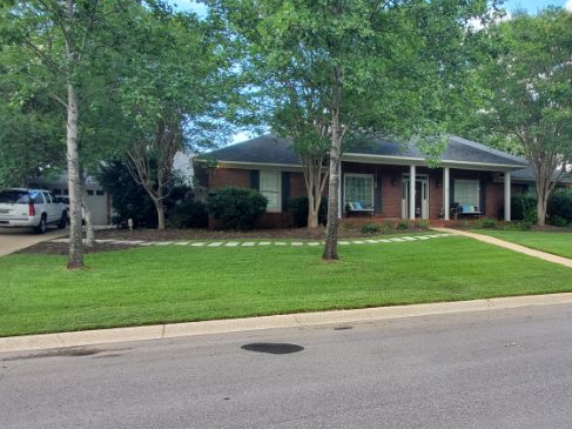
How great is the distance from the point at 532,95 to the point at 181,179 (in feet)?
47.8

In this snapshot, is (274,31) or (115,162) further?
(115,162)

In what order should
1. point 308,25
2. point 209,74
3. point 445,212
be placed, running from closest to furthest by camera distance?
point 308,25, point 209,74, point 445,212

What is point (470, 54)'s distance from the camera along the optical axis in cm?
1087

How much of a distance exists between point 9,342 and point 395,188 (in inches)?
705

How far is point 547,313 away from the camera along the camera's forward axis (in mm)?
7428

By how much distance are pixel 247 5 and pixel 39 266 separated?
705 centimetres

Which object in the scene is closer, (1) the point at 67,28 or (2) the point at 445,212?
(1) the point at 67,28

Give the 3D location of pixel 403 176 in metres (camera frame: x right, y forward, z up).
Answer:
(5.30, 22.65, 1.70)

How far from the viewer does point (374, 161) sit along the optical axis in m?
21.2

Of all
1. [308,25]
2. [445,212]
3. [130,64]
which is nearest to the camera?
[308,25]

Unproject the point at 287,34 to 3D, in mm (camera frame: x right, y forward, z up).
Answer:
(91, 10145, 3414)

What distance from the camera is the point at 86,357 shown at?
6.04 meters

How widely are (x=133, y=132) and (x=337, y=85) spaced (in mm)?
7033

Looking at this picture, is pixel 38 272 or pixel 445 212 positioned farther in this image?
pixel 445 212

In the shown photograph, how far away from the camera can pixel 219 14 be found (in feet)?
41.4

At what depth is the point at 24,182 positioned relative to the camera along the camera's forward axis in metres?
26.7

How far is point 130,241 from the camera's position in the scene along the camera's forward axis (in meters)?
16.9

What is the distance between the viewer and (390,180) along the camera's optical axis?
22470 millimetres

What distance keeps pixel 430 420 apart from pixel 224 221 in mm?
16080

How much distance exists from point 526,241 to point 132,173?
14561 millimetres

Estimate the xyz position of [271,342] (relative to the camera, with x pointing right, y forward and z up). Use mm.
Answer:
(-134, 6337, -1541)

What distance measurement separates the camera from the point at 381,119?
14.8 m
